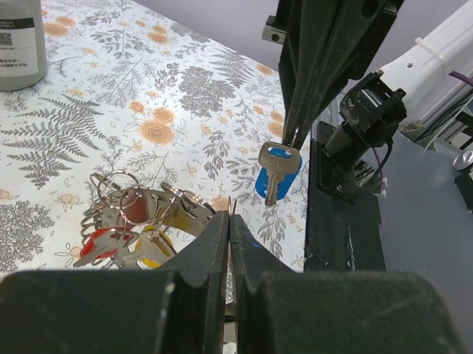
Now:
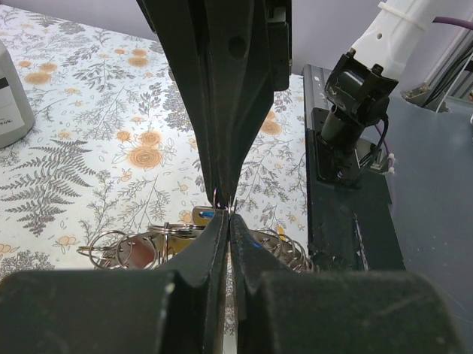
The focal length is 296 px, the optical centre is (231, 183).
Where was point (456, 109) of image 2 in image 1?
[442, 150]
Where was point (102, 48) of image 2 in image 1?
[123, 16]
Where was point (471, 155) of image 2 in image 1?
[451, 194]
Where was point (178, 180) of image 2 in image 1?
[187, 162]
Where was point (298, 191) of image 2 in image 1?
[299, 195]
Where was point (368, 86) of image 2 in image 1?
[384, 108]
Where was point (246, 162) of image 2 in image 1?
[253, 158]
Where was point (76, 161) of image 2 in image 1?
[86, 121]
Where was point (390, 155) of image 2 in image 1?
[384, 179]
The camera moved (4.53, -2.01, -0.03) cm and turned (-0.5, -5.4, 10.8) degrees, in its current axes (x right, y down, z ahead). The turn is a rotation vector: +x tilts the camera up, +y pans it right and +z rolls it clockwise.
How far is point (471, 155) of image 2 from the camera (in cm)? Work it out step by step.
Match in image 1: (451, 194)
Lens distortion: small
Without the rotation = (451, 194) rotated by (0.5, 5.4, -10.8) degrees = (495, 145)
Shift in x = 495 - 471 = 24 px
Pixels from centre = 495 - 231 = 264 px
Depth = (focal length · move right - pixels from centre · move ahead) / shift = (296 · 4.53 - 264 · (-0.03)) / 24 = (1340.88 - (-7.92)) / 24 = 1348.8 / 24 = 56.2 cm
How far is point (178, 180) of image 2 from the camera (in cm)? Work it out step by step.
Match in image 1: (187, 162)
Lens distortion: small
Without the rotation = (187, 162) rotated by (0.5, 5.4, -10.8) degrees = (212, 166)
Shift in x = 212 - 178 = 34 px
Pixels from centre = 212 - 231 = -19 px
Depth = (focal length · move right - pixels from centre · move ahead) / shift = (296 · 4.53 - (-19) · (-0.03)) / 34 = (1340.88 - 0.57) / 34 = 1340.31 / 34 = 39.4 cm
